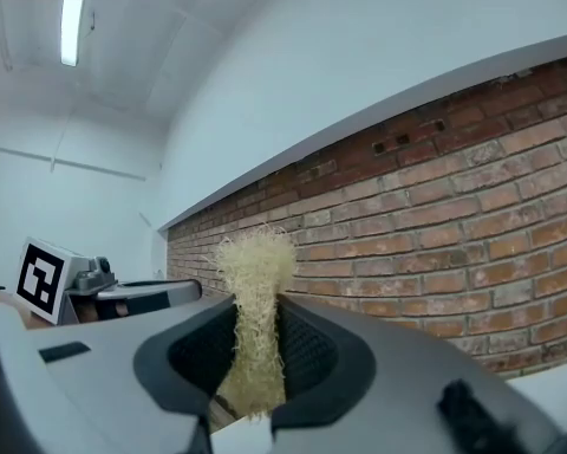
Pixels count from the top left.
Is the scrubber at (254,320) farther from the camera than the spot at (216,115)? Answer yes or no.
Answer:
no
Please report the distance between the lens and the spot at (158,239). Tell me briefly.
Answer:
Somewhere near 76.3 inches.
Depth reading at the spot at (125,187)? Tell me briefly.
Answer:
The camera is 67.7 inches from the spot at (125,187).
